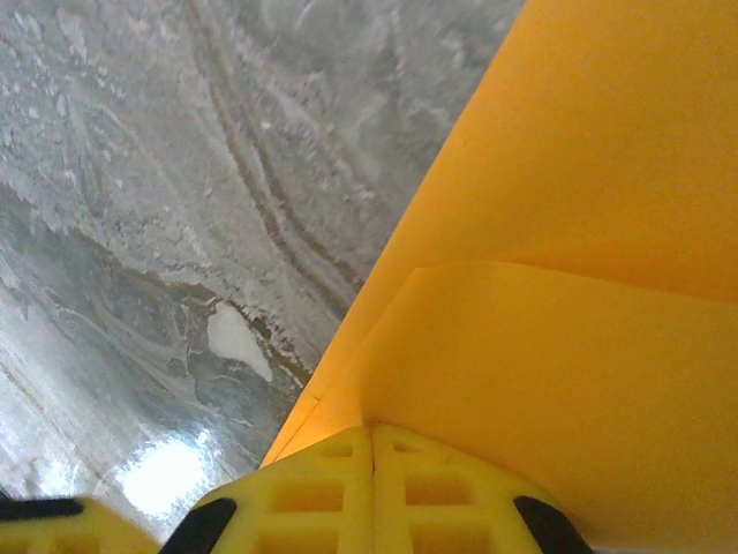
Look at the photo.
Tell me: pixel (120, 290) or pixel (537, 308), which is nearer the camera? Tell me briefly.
The nearer one is pixel (537, 308).
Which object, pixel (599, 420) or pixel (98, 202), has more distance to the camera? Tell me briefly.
It would be pixel (98, 202).
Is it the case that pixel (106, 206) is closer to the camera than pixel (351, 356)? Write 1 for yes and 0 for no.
0
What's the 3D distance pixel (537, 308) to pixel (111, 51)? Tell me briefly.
Straight line: 9.7 cm.
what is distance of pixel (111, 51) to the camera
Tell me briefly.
Its depth is about 9.2 cm.
